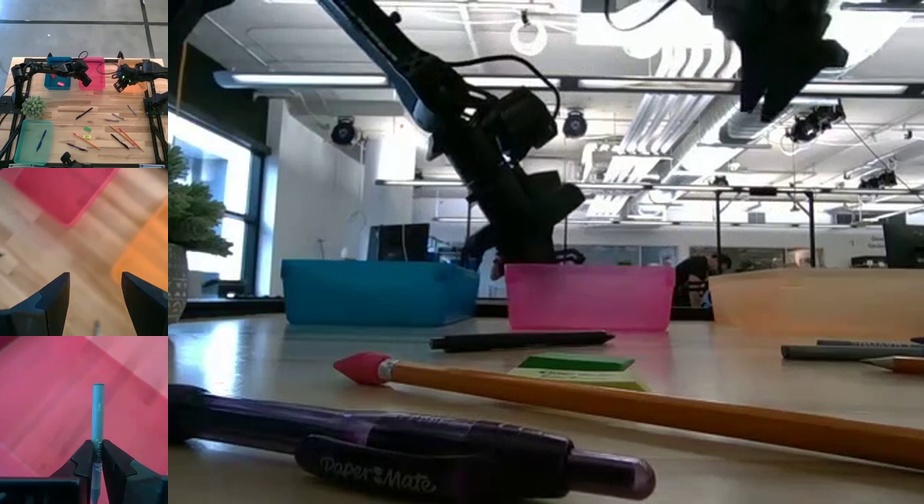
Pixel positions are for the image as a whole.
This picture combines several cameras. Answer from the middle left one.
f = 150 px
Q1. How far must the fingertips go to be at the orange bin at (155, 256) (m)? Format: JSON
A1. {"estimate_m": 0.264}

